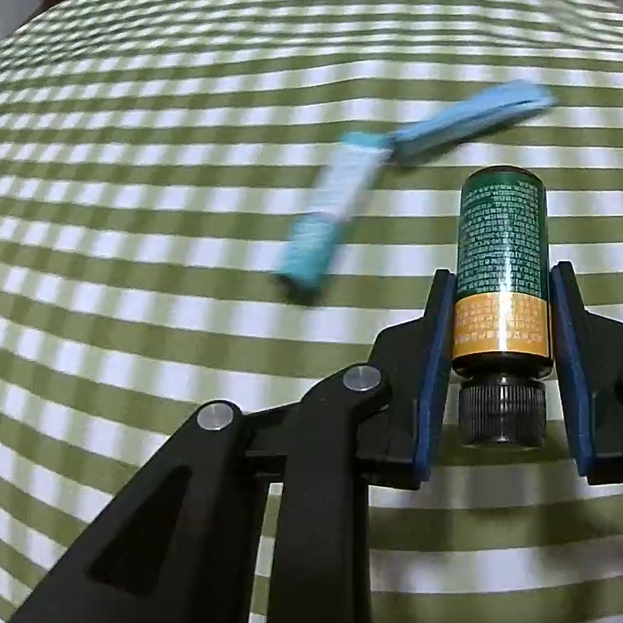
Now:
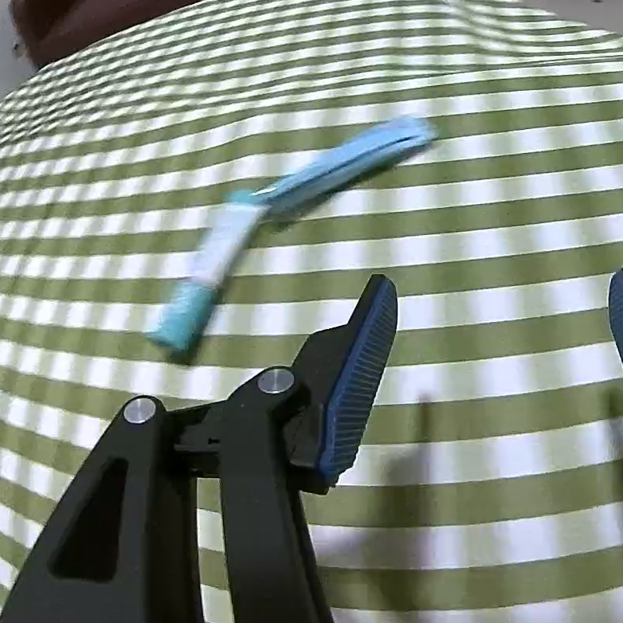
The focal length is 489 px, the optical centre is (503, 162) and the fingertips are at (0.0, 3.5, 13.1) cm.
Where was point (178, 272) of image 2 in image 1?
[290, 208]
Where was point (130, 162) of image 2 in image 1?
[209, 92]
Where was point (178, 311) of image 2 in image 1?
[305, 246]
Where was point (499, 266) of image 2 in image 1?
[622, 224]
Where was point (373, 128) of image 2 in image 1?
[494, 87]
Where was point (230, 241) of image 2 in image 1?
[356, 180]
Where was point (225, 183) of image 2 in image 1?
[336, 123]
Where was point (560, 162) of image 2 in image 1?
out of view
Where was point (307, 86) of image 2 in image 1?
[405, 40]
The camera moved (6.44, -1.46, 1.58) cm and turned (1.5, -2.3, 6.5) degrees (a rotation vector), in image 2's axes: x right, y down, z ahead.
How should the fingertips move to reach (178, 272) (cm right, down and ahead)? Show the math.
In image 1: (290, 208)
Lens distortion: too large to triangulate
Depth: about 17.8 cm
Right of the camera: about -14.4 cm
Down from the camera: about 4.9 cm
Offset = (right, down, depth) - fingertips = (-14.4, 4.9, 17.8) - (0.0, 3.5, 13.1) = (-14.4, 1.4, 4.7) cm
Would closing now pinch that exact spot? no
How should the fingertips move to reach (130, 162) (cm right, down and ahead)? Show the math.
In image 1: (209, 92)
Lens distortion: too large to triangulate
Depth: about 23.1 cm
Right of the camera: about -22.5 cm
Down from the camera: about 0.0 cm
Offset = (right, down, depth) - fingertips = (-22.5, 0.0, 23.1) - (0.0, 3.5, 13.1) = (-22.5, -3.5, 10.0) cm
Would closing now pinch that exact spot? no
